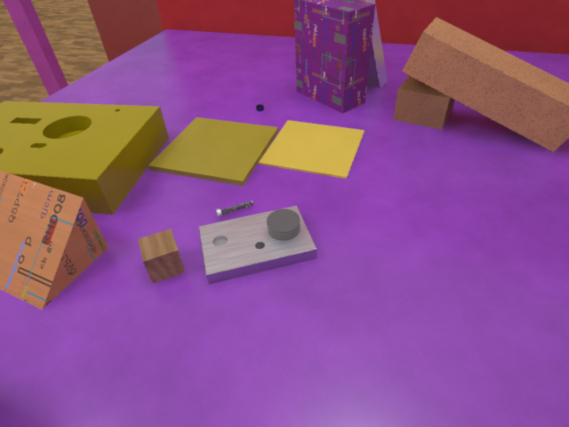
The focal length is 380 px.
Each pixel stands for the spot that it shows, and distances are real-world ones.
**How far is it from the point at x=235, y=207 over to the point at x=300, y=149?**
Around 4 inches

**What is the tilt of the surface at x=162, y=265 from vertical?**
Around 0 deg

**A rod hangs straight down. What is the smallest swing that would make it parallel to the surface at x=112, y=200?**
Around 0 deg

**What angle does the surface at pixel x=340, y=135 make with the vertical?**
Around 90 deg

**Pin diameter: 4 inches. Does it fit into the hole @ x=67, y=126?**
No

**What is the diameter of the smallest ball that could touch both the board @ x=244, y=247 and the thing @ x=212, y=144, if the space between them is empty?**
Around 2 inches

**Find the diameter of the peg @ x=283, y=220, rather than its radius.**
Around 1 inch

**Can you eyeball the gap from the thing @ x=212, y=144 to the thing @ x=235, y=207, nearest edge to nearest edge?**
Around 1 inch

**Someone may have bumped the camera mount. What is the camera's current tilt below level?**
Around 42 deg

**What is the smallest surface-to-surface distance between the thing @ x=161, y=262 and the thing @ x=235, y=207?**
Around 2 inches

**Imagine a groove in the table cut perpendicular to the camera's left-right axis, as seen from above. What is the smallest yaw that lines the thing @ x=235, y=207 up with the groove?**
Around 69 deg

